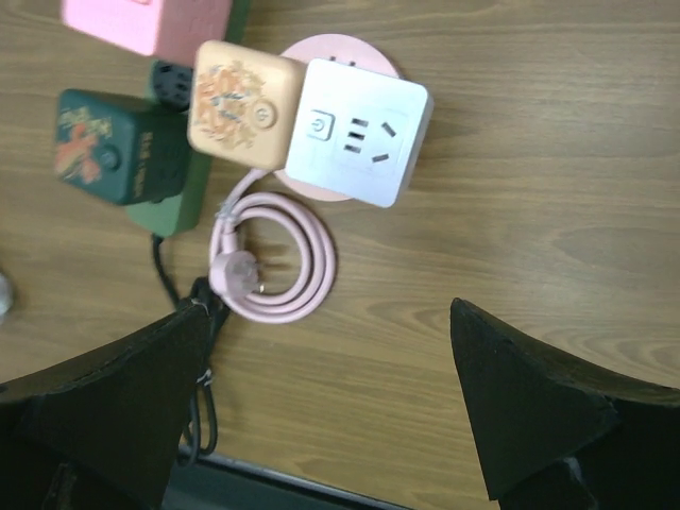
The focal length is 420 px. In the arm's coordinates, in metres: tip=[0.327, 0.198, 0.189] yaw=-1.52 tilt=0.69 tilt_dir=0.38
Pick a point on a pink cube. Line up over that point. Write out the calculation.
Pink cube: at (162, 29)
Spot straight below the gripper: (394, 234)
Error right in the image ~ -0.106 m
Error up in the image ~ 0.119 m
Image right, in the arm's axes = (cos(yaw), sin(yaw)) = (cos(-1.52), sin(-1.52)) = (0.051, -0.999)
Image up, in the arm's axes = (-sin(yaw), cos(yaw)) = (0.999, 0.051)
Move = error right * image right + error up * image up = -0.106 * (0.051, -0.999) + 0.119 * (0.999, 0.051) = (0.113, 0.112) m
Target = tip + move = (0.327, 0.198) + (0.113, 0.112) = (0.440, 0.310) m
Length of the move = sqrt(0.113**2 + 0.112**2) = 0.159 m
Lined up before moving (within 0.02 m)? 0.159 >= 0.02, so no
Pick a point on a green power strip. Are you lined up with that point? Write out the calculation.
Green power strip: at (175, 215)
Spot straight below the gripper: (394, 234)
Error right in the image ~ -0.157 m
Error up in the image ~ 0.014 m
Image right, in the arm's axes = (cos(yaw), sin(yaw)) = (cos(-1.52), sin(-1.52)) = (0.051, -0.999)
Image up, in the arm's axes = (-sin(yaw), cos(yaw)) = (0.999, 0.051)
Move = error right * image right + error up * image up = -0.157 * (0.051, -0.999) + 0.014 * (0.999, 0.051) = (0.006, 0.158) m
Target = tip + move = (0.327, 0.198) + (0.006, 0.158) = (0.333, 0.356) m
Length of the move = sqrt(0.006**2 + 0.158**2) = 0.158 m
Lined up (within 0.02 m)? 0.158 >= 0.02, so no
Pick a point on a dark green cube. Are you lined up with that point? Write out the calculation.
Dark green cube: at (123, 149)
Spot straight below the gripper: (394, 234)
Error right in the image ~ -0.139 m
Error up in the image ~ 0.060 m
Image right, in the arm's axes = (cos(yaw), sin(yaw)) = (cos(-1.52), sin(-1.52)) = (0.051, -0.999)
Image up, in the arm's axes = (-sin(yaw), cos(yaw)) = (0.999, 0.051)
Move = error right * image right + error up * image up = -0.139 * (0.051, -0.999) + 0.060 * (0.999, 0.051) = (0.053, 0.142) m
Target = tip + move = (0.327, 0.198) + (0.053, 0.142) = (0.380, 0.340) m
Length of the move = sqrt(0.053**2 + 0.142**2) = 0.152 m
Lined up (within 0.02 m)? 0.152 >= 0.02, so no
